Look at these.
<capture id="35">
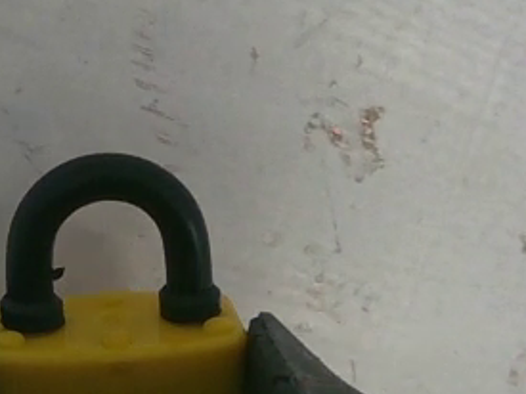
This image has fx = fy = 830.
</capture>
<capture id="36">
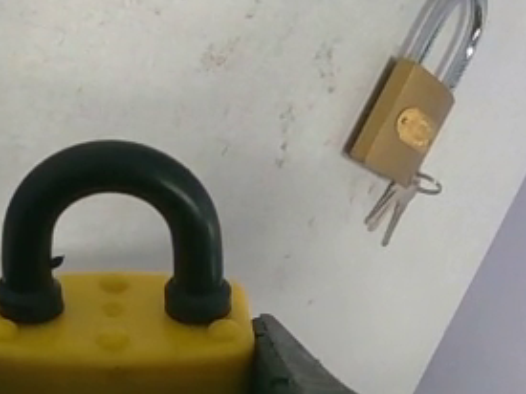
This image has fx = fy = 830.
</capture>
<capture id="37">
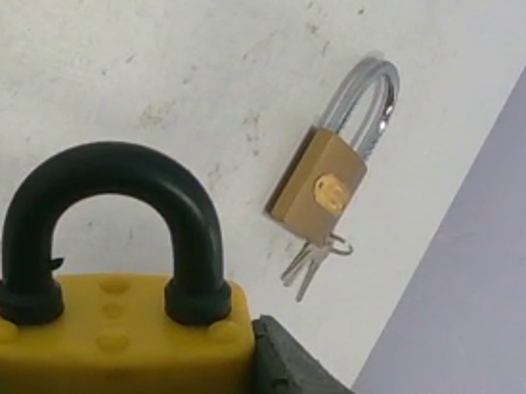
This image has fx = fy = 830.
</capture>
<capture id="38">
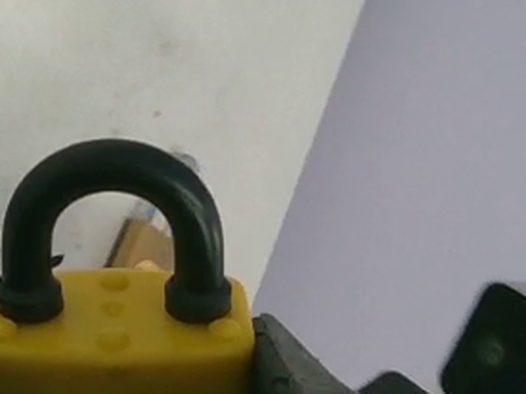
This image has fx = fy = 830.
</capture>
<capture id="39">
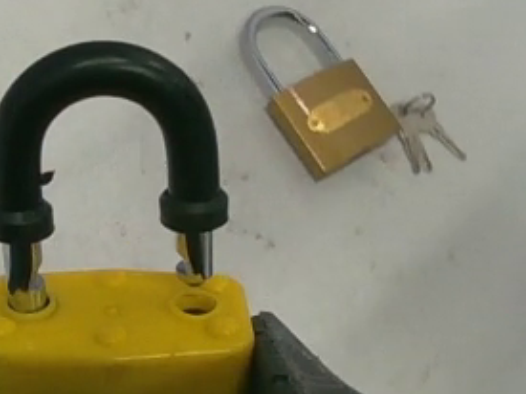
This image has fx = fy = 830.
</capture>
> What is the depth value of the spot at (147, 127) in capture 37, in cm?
Around 30.5 cm
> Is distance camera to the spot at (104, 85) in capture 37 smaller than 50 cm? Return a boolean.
True
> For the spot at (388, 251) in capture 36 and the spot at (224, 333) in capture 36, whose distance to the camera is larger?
The spot at (388, 251) in capture 36
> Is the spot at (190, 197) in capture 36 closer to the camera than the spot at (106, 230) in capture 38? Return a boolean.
True
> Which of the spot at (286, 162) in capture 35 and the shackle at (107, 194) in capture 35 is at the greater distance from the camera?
The spot at (286, 162) in capture 35
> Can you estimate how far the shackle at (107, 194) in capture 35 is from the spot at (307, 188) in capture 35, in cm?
Around 5.8 cm
